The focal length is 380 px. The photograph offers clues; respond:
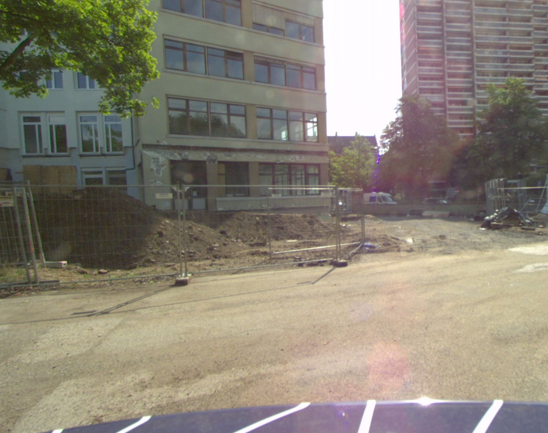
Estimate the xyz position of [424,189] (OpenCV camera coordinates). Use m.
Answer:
(28.33, -5.13, 66.00)

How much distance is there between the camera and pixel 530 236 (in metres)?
13.5

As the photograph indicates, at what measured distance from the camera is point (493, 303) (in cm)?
538

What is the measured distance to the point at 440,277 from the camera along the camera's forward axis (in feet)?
24.6

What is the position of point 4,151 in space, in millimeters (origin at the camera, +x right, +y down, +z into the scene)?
(-18341, -4686, 32910)

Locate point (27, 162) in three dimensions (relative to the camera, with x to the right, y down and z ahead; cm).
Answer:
(-1704, -396, 3299)

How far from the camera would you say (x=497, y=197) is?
18.0 m

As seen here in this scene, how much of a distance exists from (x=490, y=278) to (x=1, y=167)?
34.6 metres

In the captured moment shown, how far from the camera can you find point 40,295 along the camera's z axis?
27.6ft

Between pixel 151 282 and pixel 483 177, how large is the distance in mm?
51534

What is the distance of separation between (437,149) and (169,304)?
3308cm

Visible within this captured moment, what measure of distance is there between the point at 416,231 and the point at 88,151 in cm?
2547

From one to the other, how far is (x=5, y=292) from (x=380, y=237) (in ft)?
39.9

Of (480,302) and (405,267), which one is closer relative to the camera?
(480,302)

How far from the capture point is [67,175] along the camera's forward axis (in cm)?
3262

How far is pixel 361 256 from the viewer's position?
36.2ft

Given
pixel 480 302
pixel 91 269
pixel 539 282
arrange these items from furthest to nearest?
pixel 91 269, pixel 539 282, pixel 480 302

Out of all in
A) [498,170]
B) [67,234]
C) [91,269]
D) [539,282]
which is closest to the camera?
[539,282]

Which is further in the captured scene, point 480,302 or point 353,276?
point 353,276

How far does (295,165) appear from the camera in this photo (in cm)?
3061

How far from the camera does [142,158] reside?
86.0ft

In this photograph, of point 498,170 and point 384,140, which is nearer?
point 384,140

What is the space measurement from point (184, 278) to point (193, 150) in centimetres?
2013
